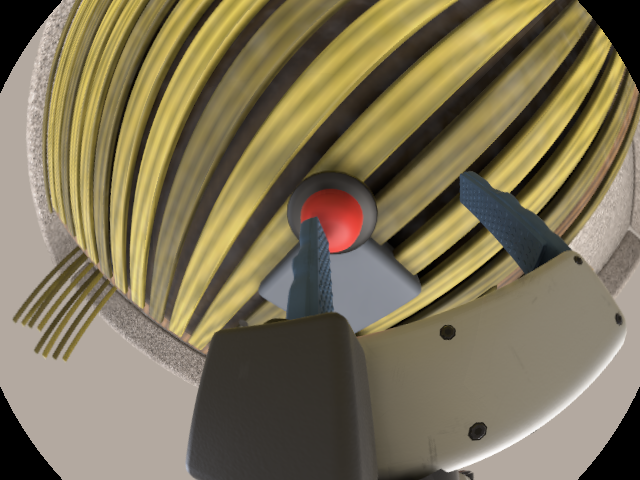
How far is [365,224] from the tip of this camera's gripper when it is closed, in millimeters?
41

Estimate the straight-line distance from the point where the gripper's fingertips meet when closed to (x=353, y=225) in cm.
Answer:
2.0

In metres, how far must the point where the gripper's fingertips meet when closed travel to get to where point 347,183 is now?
0.038

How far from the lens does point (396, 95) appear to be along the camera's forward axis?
0.422 ft

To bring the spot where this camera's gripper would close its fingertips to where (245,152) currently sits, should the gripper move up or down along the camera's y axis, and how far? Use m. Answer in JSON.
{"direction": "up", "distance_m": 0.069}

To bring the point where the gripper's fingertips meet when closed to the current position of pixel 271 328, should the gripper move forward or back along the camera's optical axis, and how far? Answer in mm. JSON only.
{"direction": "back", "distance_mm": 100}

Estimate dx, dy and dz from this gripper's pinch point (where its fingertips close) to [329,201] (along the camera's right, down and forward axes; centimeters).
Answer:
(0.4, -1.8, 0.1)

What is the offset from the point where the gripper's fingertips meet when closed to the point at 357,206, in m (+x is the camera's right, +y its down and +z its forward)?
(0.024, -0.017, 0.012)

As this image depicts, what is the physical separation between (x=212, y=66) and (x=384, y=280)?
0.863ft

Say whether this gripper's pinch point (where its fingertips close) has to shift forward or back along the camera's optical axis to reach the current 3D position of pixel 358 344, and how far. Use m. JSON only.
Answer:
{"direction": "back", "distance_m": 0.097}

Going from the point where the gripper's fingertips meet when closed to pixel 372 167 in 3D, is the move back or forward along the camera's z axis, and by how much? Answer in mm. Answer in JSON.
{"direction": "forward", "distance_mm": 26}

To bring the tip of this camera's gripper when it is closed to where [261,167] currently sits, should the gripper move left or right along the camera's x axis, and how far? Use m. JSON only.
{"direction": "left", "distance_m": 0.053}

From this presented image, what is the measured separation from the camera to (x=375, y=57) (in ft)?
0.374

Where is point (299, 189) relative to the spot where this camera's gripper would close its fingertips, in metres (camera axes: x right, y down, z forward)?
(-0.018, -0.030, 0.016)

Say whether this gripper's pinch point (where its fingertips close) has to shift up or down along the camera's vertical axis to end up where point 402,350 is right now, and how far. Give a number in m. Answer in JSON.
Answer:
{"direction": "down", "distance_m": 0.034}

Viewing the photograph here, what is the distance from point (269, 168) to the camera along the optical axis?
0.172 m

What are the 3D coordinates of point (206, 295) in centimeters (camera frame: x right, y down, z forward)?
(-19.2, 9.4, 31.6)

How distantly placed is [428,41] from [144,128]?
0.308 meters

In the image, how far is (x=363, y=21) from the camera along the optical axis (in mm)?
97

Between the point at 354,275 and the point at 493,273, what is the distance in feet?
0.615
